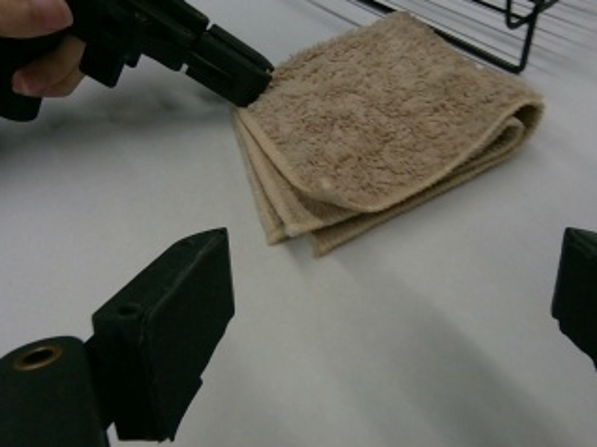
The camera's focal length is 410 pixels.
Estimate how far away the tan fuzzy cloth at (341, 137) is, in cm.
20.7
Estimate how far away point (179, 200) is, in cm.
20.1
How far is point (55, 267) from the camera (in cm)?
18.4
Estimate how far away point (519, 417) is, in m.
0.128
